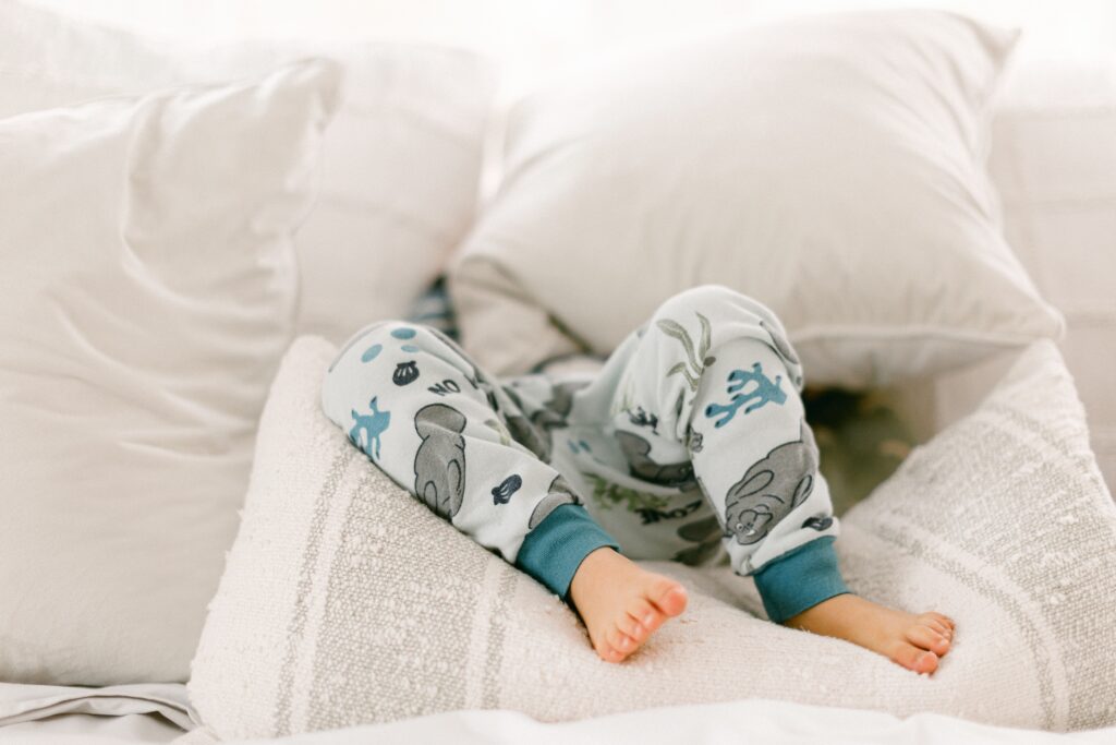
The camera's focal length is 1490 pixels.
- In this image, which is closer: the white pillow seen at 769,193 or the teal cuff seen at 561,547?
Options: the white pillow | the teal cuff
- the teal cuff
